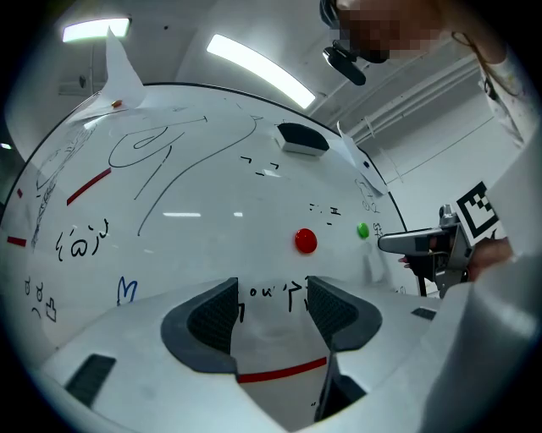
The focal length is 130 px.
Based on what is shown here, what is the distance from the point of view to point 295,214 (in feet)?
0.54

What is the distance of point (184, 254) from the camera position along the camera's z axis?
0.322 feet

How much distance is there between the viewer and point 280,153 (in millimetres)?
215

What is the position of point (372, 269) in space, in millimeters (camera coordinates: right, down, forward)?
(174, 94, 182)

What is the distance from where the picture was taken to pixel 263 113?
10.82 inches

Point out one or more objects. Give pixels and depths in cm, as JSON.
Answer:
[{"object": "black eraser", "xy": [301, 138], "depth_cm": 21.5}, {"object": "green round magnet", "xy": [362, 228], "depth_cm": 20.4}, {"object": "red round magnet", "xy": [306, 240], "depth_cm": 14.6}]

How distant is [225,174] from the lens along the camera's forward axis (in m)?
0.15

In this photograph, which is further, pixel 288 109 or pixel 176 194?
pixel 288 109

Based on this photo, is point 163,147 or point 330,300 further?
point 163,147

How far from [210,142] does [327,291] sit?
8.83 inches

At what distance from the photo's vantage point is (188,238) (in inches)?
4.15

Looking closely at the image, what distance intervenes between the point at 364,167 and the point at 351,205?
0.963ft

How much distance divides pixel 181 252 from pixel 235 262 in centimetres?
5.0

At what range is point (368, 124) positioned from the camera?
3.987 feet

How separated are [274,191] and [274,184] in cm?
1.2

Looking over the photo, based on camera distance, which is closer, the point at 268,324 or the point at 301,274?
the point at 268,324

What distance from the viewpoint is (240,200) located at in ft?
0.47

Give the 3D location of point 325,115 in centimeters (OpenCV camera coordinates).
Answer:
(91.2, -174.8, 178.8)
